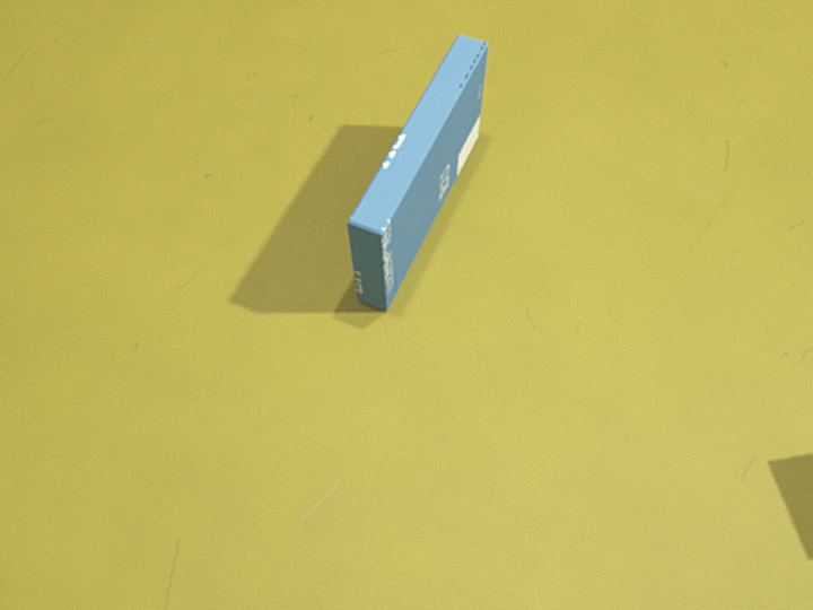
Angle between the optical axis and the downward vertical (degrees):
29
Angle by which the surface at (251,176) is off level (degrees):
0
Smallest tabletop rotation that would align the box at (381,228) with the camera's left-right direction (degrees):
66
